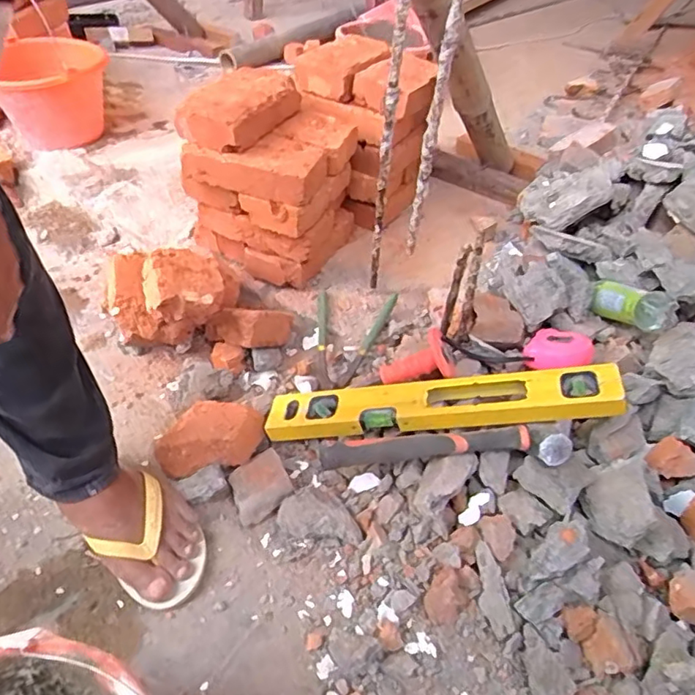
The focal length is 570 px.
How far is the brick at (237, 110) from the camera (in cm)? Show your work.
Edges: (185, 140), (291, 78)
Actual span ~ 19.1 cm
Span in the image = sqrt((291 - 185)**2 + (140 - 78)**2) = 123 px
Depth = focal length * actual span / span in the image = 570 * 19.1 / 123 = 88.5 cm
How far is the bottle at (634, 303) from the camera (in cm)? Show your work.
Edges: (592, 298), (676, 316)
Actual span ~ 12.4 cm
Span in the image = sqrt((676 - 592)**2 + (316 - 298)**2) = 86 px
Depth = focal length * actual span / span in the image = 570 * 12.4 / 86 = 82.2 cm
